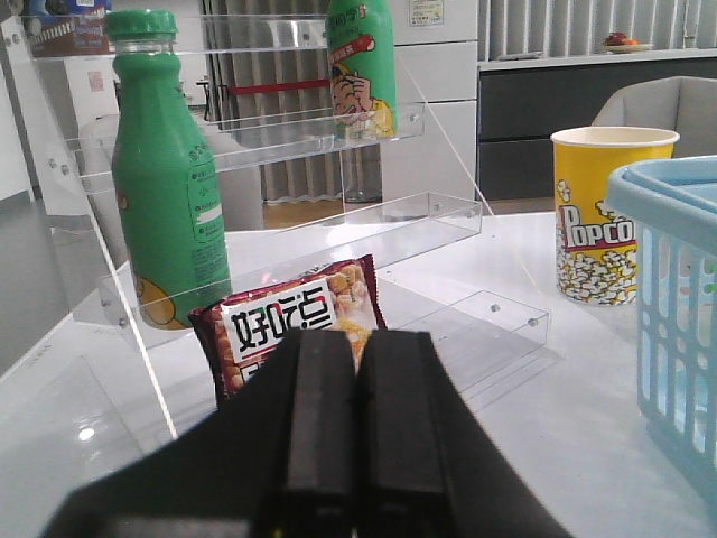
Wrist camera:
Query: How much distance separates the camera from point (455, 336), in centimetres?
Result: About 55.6 centimetres.
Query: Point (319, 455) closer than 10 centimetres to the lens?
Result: Yes.
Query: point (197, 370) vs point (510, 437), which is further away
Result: Point (197, 370).
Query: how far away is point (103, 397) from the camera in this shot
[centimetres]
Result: About 49.1 centimetres.
